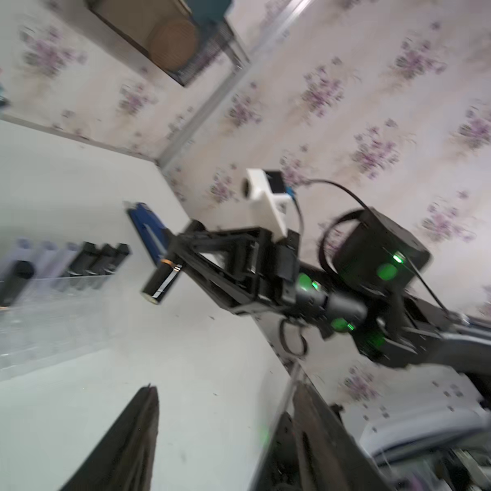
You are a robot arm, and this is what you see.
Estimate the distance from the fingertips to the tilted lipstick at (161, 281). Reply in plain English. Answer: The tilted lipstick at (161, 281) is located 158 mm from the end effector's fingertips.
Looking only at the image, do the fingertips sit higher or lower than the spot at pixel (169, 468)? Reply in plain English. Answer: In the image, the fingertips appear higher than the spot at pixel (169, 468).
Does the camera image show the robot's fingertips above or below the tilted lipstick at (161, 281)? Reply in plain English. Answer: In the camera image, the robot's fingertips are below the tilted lipstick at (161, 281).
